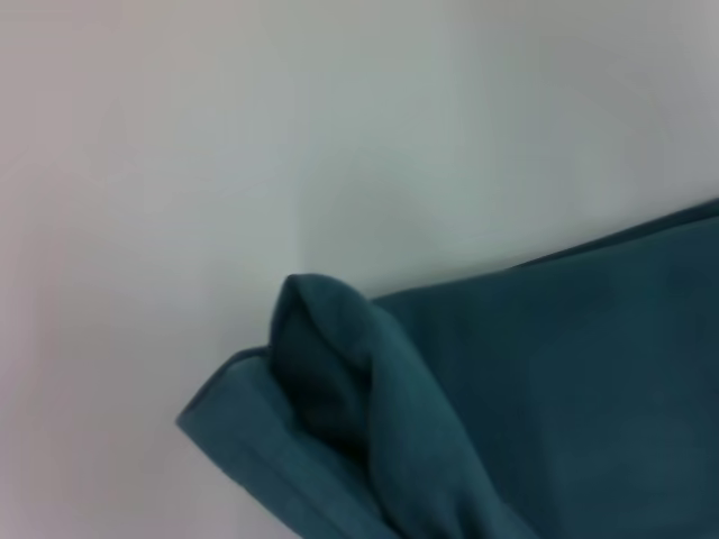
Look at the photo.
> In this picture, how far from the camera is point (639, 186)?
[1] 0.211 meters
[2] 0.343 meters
[2] 0.343 meters
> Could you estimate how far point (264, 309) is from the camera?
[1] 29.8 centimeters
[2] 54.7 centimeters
[1] 29.8 centimeters
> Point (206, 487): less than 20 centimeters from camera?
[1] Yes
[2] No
[2] No
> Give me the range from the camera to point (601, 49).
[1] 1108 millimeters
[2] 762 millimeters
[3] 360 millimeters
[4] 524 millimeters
[3] 360 millimeters
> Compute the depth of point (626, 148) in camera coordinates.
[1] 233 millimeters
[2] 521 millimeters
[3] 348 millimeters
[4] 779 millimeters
[3] 348 millimeters
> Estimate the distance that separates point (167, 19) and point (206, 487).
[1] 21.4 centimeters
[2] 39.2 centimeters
[1] 21.4 centimeters
